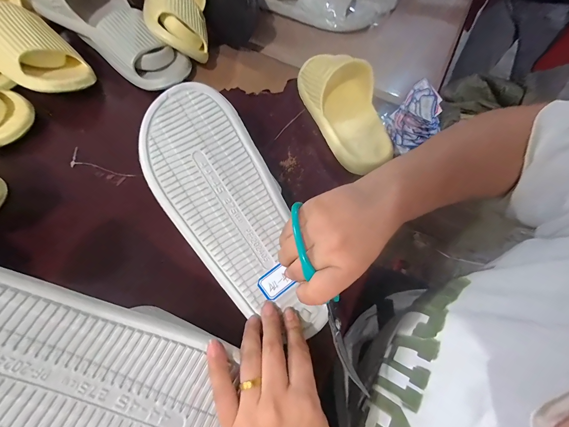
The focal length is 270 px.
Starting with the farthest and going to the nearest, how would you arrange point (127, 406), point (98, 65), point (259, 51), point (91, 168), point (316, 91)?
point (259, 51)
point (98, 65)
point (316, 91)
point (91, 168)
point (127, 406)

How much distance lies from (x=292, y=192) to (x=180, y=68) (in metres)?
0.293

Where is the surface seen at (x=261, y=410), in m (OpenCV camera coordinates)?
(-0.016, 0.136, 0.186)

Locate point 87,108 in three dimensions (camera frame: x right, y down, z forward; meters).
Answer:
(-0.303, -0.161, 0.410)

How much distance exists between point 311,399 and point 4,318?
0.691ft

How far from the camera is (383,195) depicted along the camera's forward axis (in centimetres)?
22.0

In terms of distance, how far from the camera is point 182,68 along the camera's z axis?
0.444m

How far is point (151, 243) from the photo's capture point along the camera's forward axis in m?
0.307

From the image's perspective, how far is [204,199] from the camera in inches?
10.95

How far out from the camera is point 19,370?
6.68 inches

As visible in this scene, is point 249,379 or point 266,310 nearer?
point 249,379

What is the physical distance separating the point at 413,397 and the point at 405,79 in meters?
0.716

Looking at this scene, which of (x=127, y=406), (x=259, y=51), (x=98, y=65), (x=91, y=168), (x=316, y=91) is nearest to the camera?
(x=127, y=406)

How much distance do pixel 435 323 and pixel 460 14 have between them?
2.625 feet

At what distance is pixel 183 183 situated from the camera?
276 mm

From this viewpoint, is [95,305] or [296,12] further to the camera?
[296,12]

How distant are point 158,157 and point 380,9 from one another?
558mm

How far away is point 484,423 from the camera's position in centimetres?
16.6

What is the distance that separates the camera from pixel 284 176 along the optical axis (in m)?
0.370

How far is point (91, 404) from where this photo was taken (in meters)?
0.180

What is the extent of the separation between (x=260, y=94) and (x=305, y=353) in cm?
38.8

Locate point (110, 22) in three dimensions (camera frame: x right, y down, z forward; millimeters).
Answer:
(-266, -292, 410)

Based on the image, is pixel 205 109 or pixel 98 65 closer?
pixel 205 109
